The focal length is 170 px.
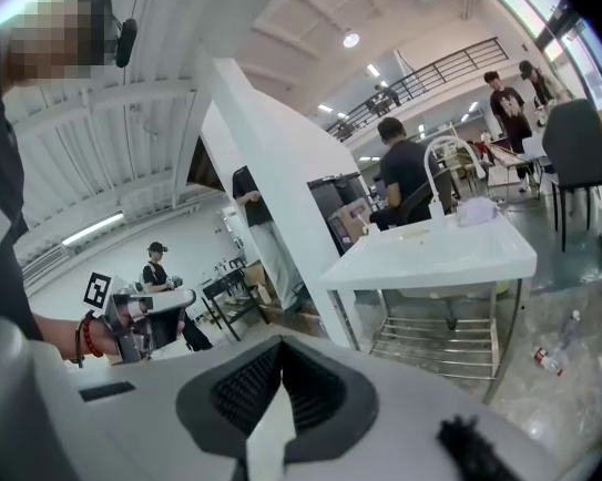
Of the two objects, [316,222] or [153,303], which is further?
[316,222]

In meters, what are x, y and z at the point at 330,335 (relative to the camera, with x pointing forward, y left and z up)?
(1.284, -0.264, -0.793)

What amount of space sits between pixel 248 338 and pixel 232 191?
1.808 meters

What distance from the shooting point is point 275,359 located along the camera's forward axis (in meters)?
0.091

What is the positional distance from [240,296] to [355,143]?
21.622ft

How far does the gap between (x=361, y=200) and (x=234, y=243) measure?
3.602 meters

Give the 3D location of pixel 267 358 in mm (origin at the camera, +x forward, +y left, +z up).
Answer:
(86, 19, -71)

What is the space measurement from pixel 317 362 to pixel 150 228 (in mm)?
4624

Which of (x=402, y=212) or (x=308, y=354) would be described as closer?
(x=308, y=354)

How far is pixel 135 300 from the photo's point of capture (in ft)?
0.580

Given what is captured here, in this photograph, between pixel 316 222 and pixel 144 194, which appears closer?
pixel 316 222

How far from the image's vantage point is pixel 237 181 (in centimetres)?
160.0

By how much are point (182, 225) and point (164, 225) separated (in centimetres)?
43.6

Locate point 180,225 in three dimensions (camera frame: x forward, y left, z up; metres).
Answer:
(3.532, 2.966, 0.412)

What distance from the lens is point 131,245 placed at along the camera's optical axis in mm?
2704

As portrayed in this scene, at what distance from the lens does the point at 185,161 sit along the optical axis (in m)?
2.095

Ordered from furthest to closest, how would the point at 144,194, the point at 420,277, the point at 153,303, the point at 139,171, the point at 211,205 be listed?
the point at 211,205 → the point at 144,194 → the point at 139,171 → the point at 420,277 → the point at 153,303

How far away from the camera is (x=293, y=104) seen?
15.209ft

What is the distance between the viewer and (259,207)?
5.044ft

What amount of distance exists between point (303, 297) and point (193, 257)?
325.0cm

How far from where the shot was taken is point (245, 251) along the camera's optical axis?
4.161 meters

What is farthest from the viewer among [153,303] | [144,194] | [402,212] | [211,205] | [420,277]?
[211,205]

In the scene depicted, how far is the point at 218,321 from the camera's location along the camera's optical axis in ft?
8.217
